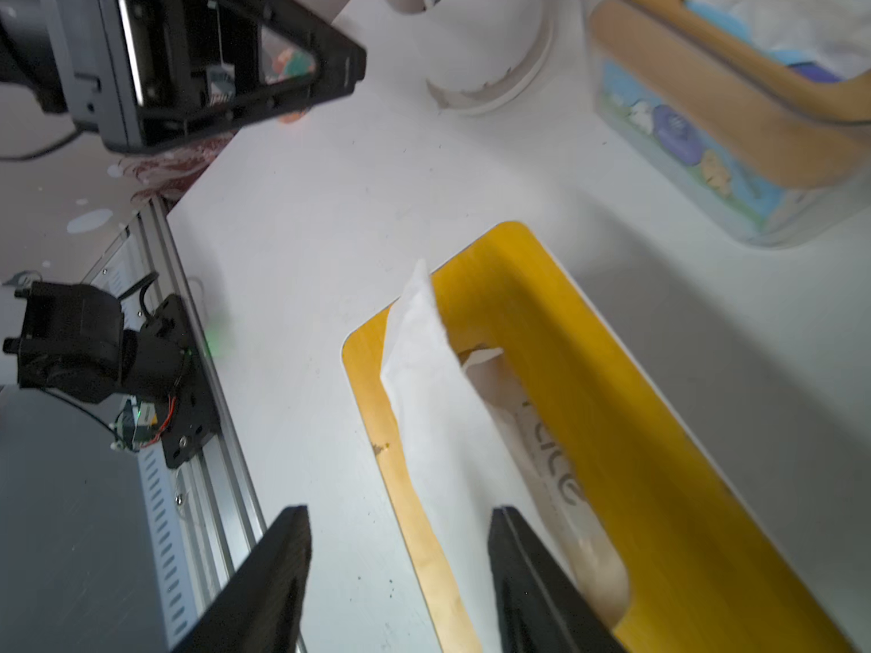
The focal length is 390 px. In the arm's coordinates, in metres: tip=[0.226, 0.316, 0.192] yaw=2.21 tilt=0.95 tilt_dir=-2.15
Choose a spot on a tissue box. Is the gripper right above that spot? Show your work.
Tissue box: pixel (781, 145)
Where the gripper would land: (456, 513)
Gap right in the picture ≈ 0.150 m
Gap up in the picture ≈ 0.149 m
Picture right, in the arm's axes = (cos(yaw), sin(yaw)) = (cos(2.21), sin(2.21)) = (-0.597, 0.803)
Picture up, in the arm's axes = (-sin(yaw), cos(yaw)) = (-0.803, -0.597)
Move = gap right × picture right + gap up × picture up = 0.150 × (-0.597, 0.803) + 0.149 × (-0.803, -0.597) = (-0.209, 0.031) m
Target = tip + move = (0.226, 0.316) + (-0.209, 0.031) = (0.017, 0.347) m
Length of the move = √((-0.209)² + 0.031²) = 0.211 m
Lined up (within 0.02 m)? 0.211 ≥ 0.02, so no
